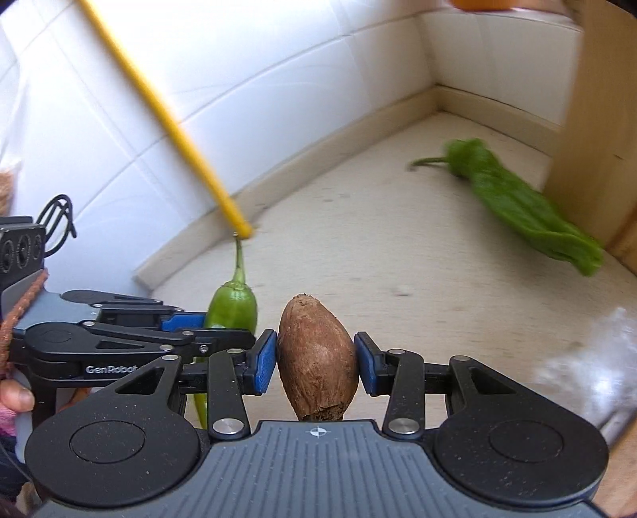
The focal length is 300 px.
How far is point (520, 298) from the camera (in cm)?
20.2
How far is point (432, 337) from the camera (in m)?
0.22
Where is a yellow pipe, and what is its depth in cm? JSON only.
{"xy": [178, 135], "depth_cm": 30.2}
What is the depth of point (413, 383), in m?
0.07
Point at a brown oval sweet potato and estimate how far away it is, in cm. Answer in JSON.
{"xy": [315, 349], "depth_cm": 11.1}
